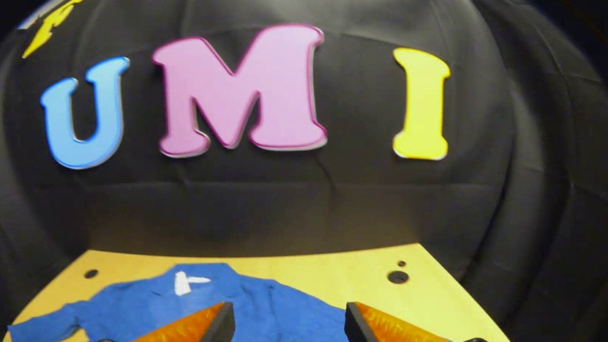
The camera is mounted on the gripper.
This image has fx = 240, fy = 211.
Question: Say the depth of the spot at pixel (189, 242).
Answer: 54.8 cm

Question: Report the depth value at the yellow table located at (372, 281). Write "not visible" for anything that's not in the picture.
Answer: 47.5 cm

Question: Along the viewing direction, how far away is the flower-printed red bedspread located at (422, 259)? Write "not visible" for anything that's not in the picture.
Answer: not visible

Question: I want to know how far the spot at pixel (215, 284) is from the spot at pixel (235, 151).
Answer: 34.4 cm

